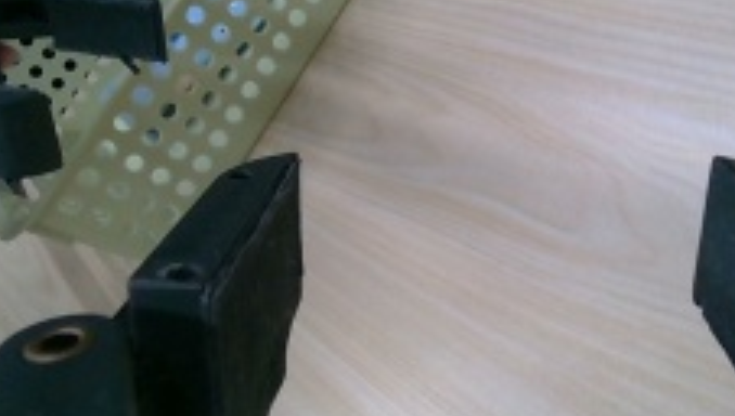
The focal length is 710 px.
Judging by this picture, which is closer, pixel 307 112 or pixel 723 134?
pixel 723 134

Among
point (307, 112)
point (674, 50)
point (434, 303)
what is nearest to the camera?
point (674, 50)

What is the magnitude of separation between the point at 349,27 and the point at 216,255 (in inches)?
12.37

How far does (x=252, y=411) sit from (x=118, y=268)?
366 mm

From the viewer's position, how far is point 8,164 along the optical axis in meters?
0.184

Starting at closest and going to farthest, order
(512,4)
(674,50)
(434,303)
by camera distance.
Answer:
(674,50)
(434,303)
(512,4)

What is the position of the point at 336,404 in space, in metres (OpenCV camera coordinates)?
(-0.011, 0.075, 0.279)

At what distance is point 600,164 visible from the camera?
0.243 meters

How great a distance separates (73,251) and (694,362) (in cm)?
39.2

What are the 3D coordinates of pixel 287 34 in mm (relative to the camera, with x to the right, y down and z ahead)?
(-41, -91, 367)

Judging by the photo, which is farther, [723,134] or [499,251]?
[499,251]

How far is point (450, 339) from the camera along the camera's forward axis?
25.7cm

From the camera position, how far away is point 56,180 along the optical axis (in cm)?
32.5

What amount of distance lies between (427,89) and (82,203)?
16.6 centimetres

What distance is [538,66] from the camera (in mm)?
278

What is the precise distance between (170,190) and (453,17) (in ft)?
0.538

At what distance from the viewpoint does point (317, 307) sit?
12.11 inches

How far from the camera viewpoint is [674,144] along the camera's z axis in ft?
0.743

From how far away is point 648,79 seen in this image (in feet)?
0.794

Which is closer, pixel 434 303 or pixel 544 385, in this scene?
pixel 544 385

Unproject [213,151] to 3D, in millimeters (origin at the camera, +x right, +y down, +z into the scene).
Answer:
(-78, -30, 368)

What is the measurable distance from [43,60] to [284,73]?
0.695ft

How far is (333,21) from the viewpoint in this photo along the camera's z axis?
383 mm
